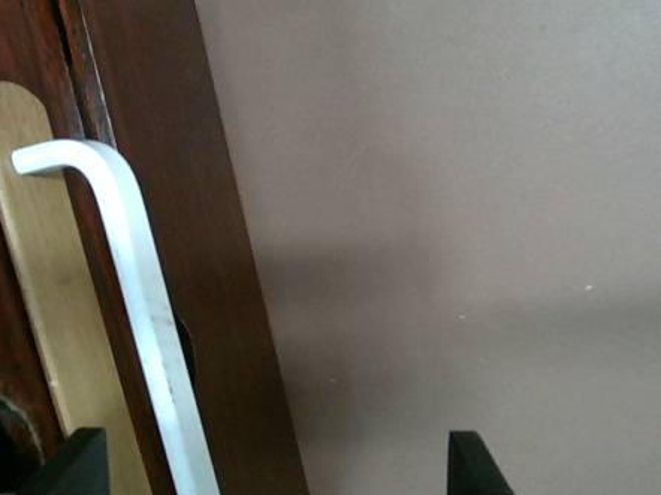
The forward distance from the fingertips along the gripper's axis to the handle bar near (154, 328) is 12 mm.
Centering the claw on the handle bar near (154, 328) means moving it 37 mm left and 36 mm up.
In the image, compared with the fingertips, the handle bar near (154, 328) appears higher.
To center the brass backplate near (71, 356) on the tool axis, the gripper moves 65 mm left and 26 mm up.
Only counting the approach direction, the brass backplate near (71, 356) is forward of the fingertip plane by 17 mm.
